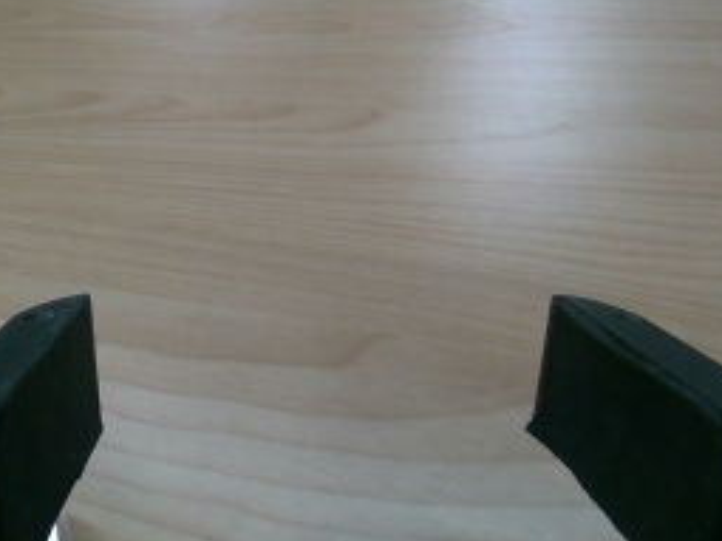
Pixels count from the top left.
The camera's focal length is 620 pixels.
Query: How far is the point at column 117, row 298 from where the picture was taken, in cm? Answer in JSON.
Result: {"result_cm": 18.3}
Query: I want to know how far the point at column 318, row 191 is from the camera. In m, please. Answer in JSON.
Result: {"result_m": 0.211}
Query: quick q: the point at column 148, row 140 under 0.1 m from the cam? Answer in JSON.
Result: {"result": false}
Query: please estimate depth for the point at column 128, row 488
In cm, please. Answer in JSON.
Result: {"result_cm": 14.7}
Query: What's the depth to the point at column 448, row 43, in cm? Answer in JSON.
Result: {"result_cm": 26.2}
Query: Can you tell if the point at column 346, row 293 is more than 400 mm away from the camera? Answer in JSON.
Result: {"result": false}
